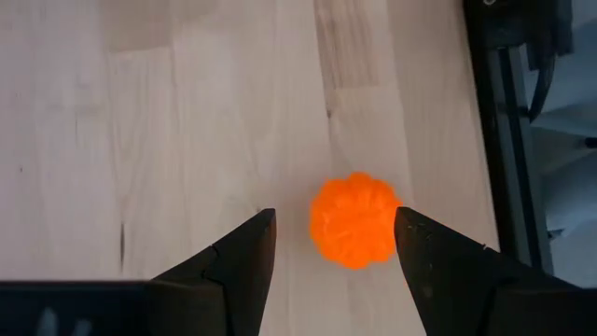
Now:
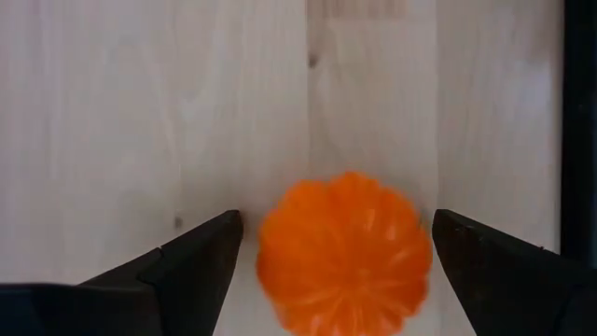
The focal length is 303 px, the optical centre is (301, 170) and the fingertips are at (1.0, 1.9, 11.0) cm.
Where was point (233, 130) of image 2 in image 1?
[286, 154]
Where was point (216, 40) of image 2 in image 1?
[273, 106]
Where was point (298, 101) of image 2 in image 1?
[322, 136]
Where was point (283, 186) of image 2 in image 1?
[317, 184]
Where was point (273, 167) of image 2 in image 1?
[311, 173]
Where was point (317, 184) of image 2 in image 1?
[338, 180]
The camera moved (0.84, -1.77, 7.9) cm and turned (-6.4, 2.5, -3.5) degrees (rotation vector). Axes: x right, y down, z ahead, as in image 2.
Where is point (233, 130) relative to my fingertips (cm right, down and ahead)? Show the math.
In image 1: (286, 154)
Lens distortion: small
Corrected for the turn = (286, 154) rotated by (6.4, -2.5, 3.5) degrees = (275, 118)
Parallax in x = 275 - 233 = 42 px
Pixels from centre = 275 - 301 = -26 px
Depth = (focal length * move right - pixels from centre * move ahead) / parallax = (303 * 0.84 - (-26) * 7.9) / 42 = (254.52 - (-205.4)) / 42 = 459.92 / 42 = 11.0 cm
Right of the camera = (x - centre x) * depth / focal length = (233 - 301) * 11.0 / 303 = -2.5 cm
Down from the camera = (y - centre y) * depth / focal length = (130 - 170) * 11.0 / 303 = -1.5 cm
From the fingertips = (right, down, depth) - fingertips = (-2.5, -1.5, 11.0) - (1.0, 1.9, 11.0) = (-3.5, -3.4, 0.0) cm
Would the fingertips close on that exact spot? no
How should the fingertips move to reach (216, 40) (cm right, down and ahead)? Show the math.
In image 1: (273, 106)
Lens distortion: small
Corrected for the turn = (273, 106) rotated by (6.4, -2.5, 3.5) degrees = (264, 67)
Parallax in x = 264 - 216 = 48 px
Pixels from centre = 264 - 301 = -37 px
Depth = (focal length * move right - pixels from centre * move ahead) / parallax = (303 * 0.84 - (-37) * 7.9) / 48 = (254.52 - (-292.3)) / 48 = 546.82 / 48 = 11.4 cm
Right of the camera = (x - centre x) * depth / focal length = (216 - 301) * 11.4 / 303 = -3.2 cm
Down from the camera = (y - centre y) * depth / focal length = (40 - 170) * 11.4 / 303 = -4.9 cm
From the fingertips = (right, down, depth) - fingertips = (-3.2, -4.9, 11.4) - (1.0, 1.9, 11.0) = (-4.2, -6.8, 0.4) cm
Would the fingertips close on that exact spot? no
